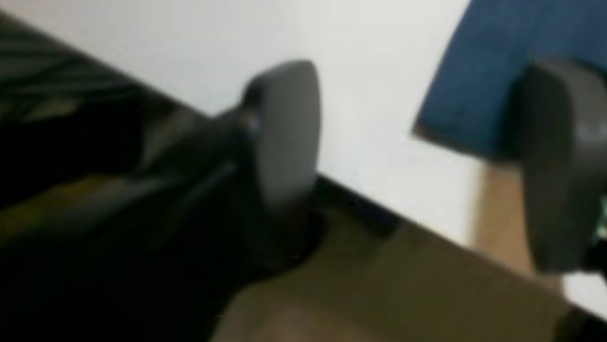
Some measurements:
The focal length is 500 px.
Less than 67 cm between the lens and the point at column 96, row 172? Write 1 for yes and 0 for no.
0

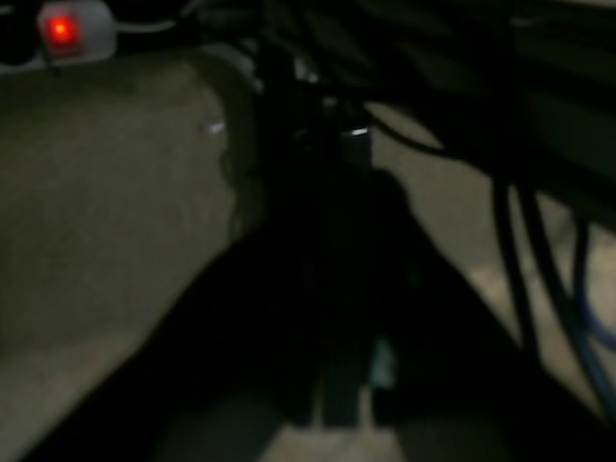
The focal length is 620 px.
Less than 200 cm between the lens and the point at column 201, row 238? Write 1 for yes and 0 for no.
1

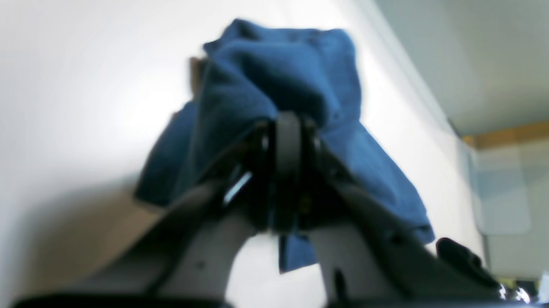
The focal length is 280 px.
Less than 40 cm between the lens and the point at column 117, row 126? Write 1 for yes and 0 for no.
1

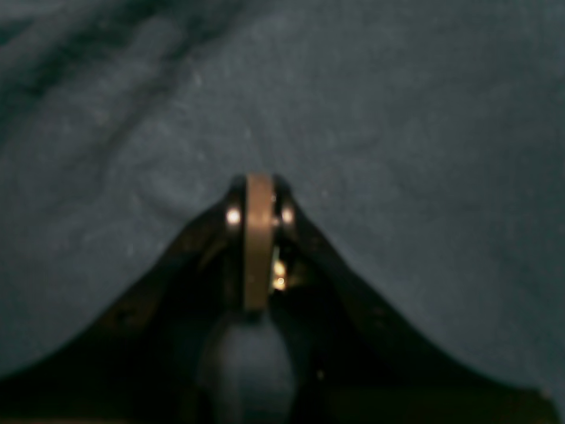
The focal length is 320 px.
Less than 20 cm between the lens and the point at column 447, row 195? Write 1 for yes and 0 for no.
1

